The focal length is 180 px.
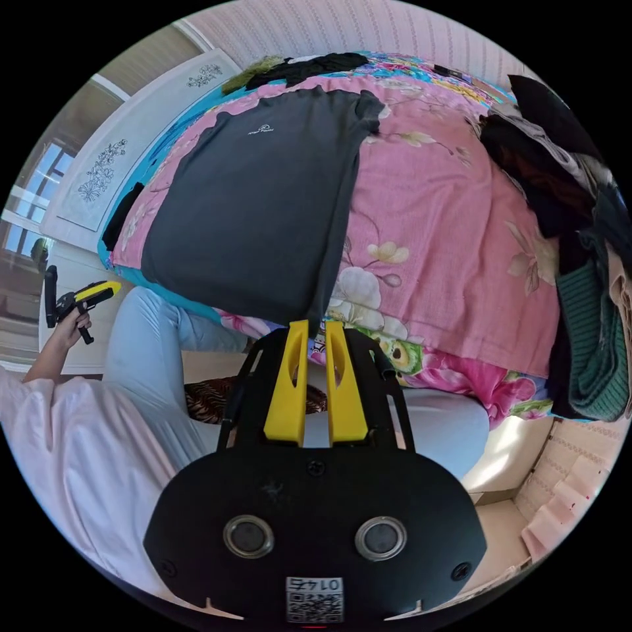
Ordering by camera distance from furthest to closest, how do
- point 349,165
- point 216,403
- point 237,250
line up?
point 216,403
point 237,250
point 349,165

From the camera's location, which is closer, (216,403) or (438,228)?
(438,228)

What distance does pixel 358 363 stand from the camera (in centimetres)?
8.6

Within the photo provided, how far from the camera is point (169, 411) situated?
0.705 ft

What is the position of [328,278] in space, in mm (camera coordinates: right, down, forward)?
(11, -44, 180)

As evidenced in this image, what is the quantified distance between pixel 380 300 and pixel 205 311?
30.8cm

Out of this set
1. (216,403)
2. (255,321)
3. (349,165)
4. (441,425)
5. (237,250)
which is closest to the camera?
(441,425)

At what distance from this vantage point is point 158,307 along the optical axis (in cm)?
35.3

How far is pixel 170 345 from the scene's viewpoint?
32.9cm

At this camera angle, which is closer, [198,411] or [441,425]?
[441,425]

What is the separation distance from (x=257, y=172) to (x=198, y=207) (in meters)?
0.122

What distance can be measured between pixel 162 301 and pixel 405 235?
1.714 ft

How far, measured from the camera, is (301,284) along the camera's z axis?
0.197 meters

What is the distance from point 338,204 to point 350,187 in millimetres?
31

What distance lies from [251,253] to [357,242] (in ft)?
0.432

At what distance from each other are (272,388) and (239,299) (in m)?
0.197

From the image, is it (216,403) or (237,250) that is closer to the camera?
(237,250)

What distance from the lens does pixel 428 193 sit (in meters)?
0.158

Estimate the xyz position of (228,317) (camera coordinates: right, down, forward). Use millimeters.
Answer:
(-143, -9, 277)

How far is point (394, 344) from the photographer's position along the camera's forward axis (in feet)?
0.599

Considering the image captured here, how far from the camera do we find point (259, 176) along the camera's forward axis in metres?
0.217

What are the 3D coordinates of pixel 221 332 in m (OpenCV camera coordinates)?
(-0.315, 0.030, 0.558)

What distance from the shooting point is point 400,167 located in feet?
0.545
